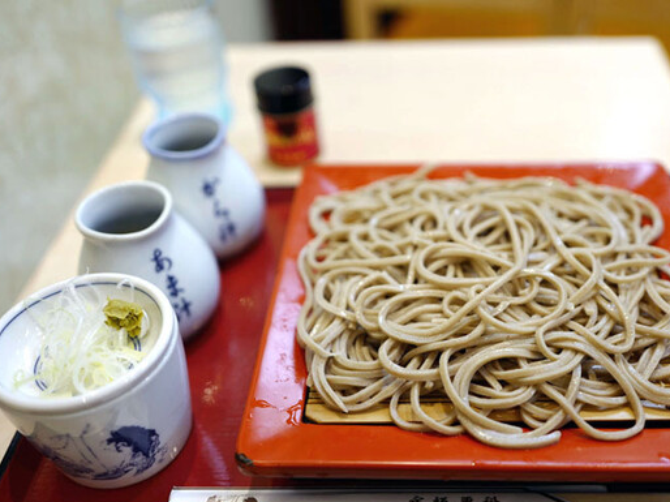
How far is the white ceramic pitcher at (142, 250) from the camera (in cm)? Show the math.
Opposite edges: (78, 205), (220, 296)
Physical size ≈ 7.9 cm
Size in the image = √((220 − 78)² + (296 − 205)²) = 169 px
Focal length ≈ 660 px
Depth = focal length × physical size ÷ size in the image = 660 × 7.9 ÷ 169 = 30.9 cm
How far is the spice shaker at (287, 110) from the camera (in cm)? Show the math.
Opposite edges: (279, 66), (296, 167)
Physical size ≈ 6.8 cm
Size in the image = √((296 − 279)² + (167 − 66)²) = 102 px
Depth = focal length × physical size ÷ size in the image = 660 × 6.8 ÷ 102 = 44.0 cm
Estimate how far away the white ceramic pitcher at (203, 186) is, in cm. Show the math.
Opposite edges: (156, 121), (259, 236)
Physical size ≈ 8.3 cm
Size in the image = √((259 − 156)² + (236 − 121)²) = 154 px
Depth = focal length × physical size ÷ size in the image = 660 × 8.3 ÷ 154 = 35.6 cm
